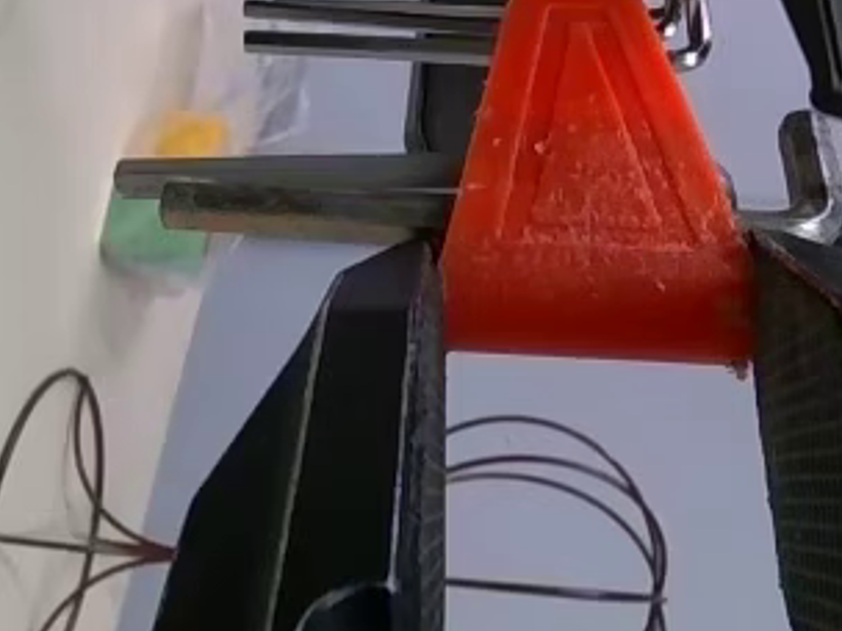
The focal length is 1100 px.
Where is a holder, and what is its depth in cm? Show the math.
Pixel: (602, 203)
Opposite edges: (466, 164), (723, 178)
Span in the image = √((723 − 466)² + (178 − 164)²) = 257 px
Actual span ≈ 2.4 cm
Depth = focal length × actual span / span in the image = 1100 × 2.4 / 257 = 10.3 cm
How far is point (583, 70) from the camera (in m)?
0.111
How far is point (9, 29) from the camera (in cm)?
41.9
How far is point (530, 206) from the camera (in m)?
0.101
